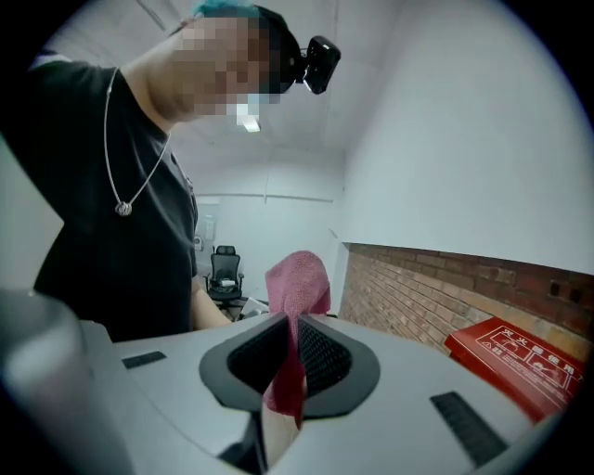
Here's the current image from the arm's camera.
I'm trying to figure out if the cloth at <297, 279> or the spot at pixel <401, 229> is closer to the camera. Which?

The cloth at <297, 279>.

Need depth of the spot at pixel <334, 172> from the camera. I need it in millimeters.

2459 mm.

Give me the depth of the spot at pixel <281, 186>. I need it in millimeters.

2560 mm.

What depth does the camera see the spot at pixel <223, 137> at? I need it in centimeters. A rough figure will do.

231 cm.

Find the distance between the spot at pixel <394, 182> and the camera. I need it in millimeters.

814 mm.

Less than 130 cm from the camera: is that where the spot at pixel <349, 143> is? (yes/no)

No.

